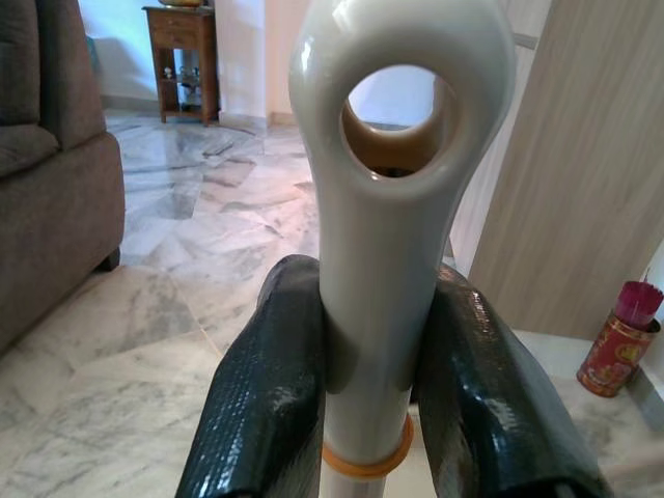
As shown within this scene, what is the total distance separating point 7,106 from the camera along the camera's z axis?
0.899m

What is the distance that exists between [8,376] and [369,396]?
49.12 inches

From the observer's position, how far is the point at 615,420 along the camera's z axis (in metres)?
1.021

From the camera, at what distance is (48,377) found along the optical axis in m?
1.014

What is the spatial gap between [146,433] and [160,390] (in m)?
0.110

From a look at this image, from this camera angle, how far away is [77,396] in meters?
0.976

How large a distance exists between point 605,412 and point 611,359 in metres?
0.135

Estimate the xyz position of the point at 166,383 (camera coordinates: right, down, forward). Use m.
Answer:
(-0.414, 0.330, 1.024)

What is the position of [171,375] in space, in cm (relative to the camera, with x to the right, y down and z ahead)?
(-41.0, 31.6, 104.6)

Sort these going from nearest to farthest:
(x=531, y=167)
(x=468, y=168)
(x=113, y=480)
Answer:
(x=468, y=168), (x=113, y=480), (x=531, y=167)

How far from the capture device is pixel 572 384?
3.636 feet

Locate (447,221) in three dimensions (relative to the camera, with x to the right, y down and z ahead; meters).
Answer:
(0.018, -0.004, 0.067)

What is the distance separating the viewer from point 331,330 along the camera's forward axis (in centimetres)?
7.5

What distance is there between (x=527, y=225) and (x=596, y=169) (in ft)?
0.659

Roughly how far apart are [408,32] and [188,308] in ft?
4.213

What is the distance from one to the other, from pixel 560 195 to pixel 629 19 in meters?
0.386

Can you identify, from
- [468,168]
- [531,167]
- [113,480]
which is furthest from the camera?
[531,167]

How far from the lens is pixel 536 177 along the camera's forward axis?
3.389 ft

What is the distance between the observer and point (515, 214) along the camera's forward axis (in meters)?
1.088

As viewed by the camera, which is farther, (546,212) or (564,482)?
(546,212)

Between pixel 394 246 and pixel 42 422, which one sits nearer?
pixel 394 246

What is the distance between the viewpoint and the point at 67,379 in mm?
1014
